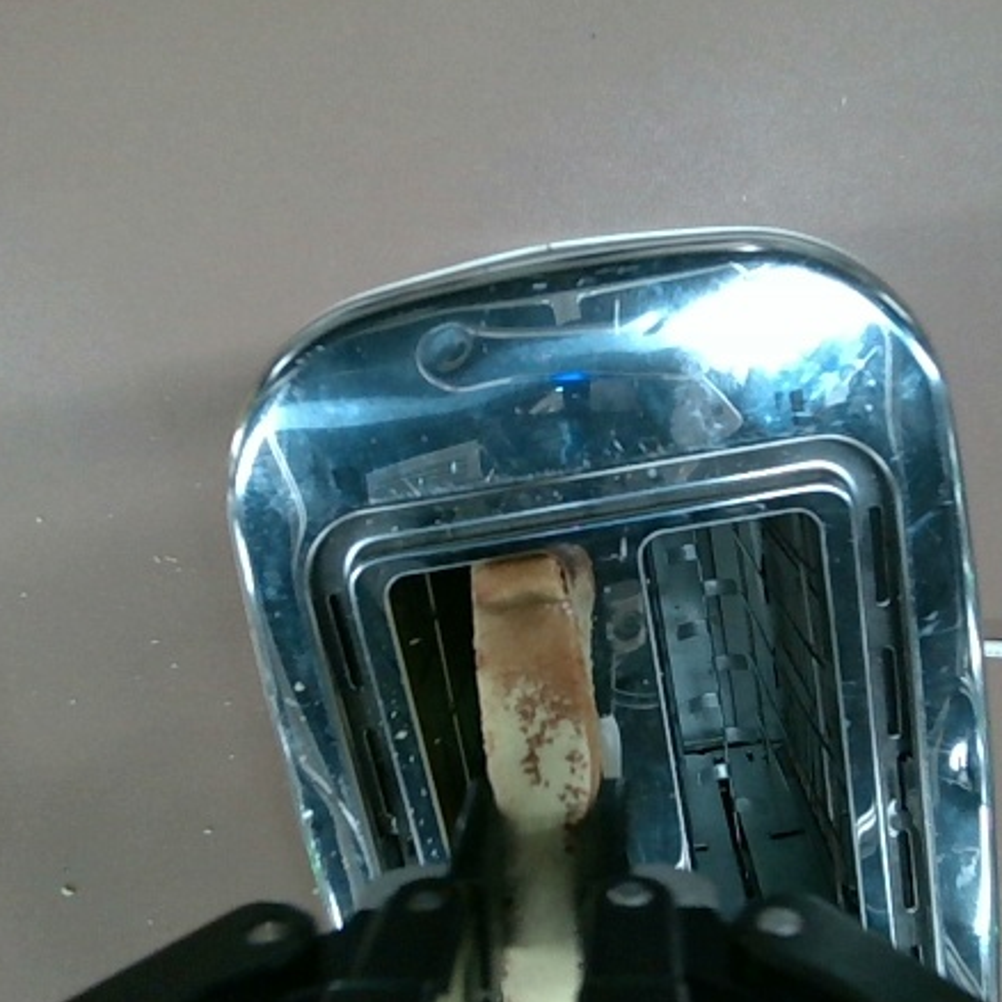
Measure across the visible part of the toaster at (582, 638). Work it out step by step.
Physical span ≈ 14.9 cm
Edges: (261, 667), (974, 604)
Span in pixels = sqrt((974 - 261)^2 + (667 - 604)^2) = 716 px
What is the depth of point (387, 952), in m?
0.105
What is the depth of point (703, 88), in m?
0.322
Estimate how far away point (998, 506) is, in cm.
36.3
